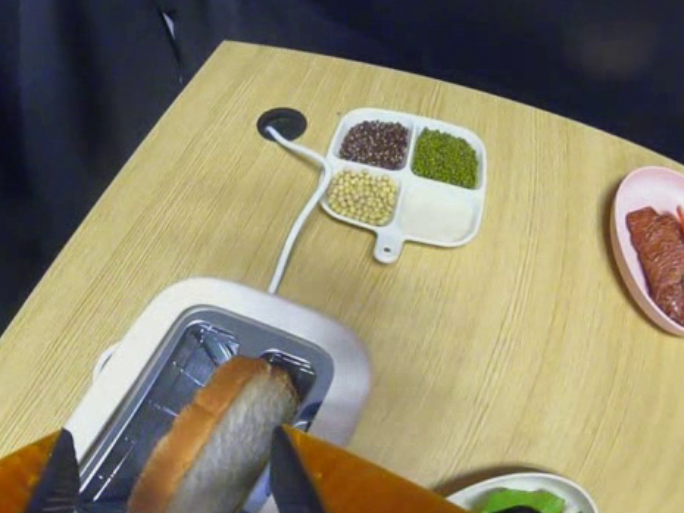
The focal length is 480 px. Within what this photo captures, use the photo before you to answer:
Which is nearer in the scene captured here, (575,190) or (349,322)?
(349,322)

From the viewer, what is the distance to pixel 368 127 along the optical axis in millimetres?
521

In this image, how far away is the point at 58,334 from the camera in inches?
15.52

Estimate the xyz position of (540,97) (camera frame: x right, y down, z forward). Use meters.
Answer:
(0.314, -0.252, 0.642)

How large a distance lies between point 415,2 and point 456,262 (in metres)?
0.450

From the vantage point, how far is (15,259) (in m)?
0.775

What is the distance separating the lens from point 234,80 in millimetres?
591

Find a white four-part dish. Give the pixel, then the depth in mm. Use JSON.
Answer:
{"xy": [446, 215], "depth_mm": 454}

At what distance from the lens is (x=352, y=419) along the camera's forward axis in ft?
0.679

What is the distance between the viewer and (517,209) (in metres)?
0.479

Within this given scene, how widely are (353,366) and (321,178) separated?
0.288 m

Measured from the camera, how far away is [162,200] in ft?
1.578

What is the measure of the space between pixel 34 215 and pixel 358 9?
74.3cm

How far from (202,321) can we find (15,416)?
280mm

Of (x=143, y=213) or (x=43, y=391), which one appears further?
(x=143, y=213)

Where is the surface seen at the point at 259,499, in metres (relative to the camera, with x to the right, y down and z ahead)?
(-0.026, 0.117, 0.179)

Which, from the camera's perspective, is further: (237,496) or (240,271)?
(240,271)

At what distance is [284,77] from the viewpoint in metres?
0.594

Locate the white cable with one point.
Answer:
(302, 207)
